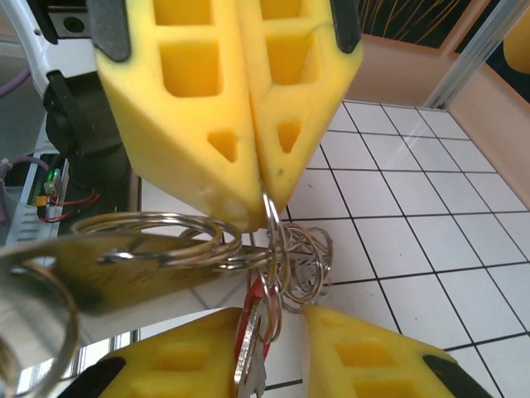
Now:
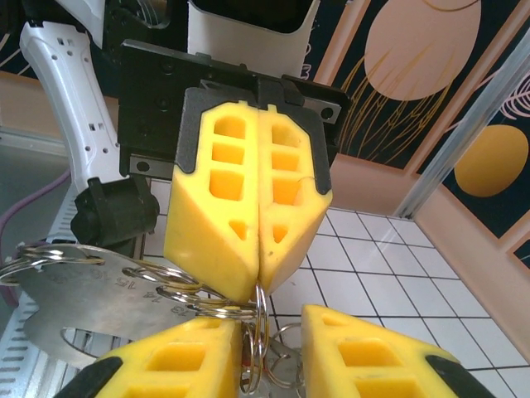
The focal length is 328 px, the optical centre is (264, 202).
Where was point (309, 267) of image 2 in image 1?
[327, 167]
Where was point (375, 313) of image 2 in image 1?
[403, 215]
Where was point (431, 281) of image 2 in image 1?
[465, 176]
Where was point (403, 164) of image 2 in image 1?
[439, 42]
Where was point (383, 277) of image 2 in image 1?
[410, 174]
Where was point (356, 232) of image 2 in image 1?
[381, 127]
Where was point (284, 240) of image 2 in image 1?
moved
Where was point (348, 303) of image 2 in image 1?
[371, 204]
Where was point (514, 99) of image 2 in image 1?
out of view
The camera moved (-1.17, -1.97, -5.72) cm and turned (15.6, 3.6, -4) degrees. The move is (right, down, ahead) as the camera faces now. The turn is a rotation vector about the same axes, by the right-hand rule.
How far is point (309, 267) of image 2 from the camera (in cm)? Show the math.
In image 1: (327, 167)
Lens distortion: small
With the camera's turn undone = (327, 167) rotated by (-15.6, -3.6, 4) degrees = (305, 261)
Shift in y = 261 − 267 = -6 px, too small to triangulate
Depth by eye ≈ 61.1 cm
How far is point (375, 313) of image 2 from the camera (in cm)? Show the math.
In image 1: (403, 215)
Lens distortion: small
With the camera's turn undone = (403, 215) rotated by (-15.6, -3.6, 4) degrees = (381, 316)
Shift in x = 381 − 375 = 6 px, too small to triangulate
Depth by eye ≈ 57.4 cm
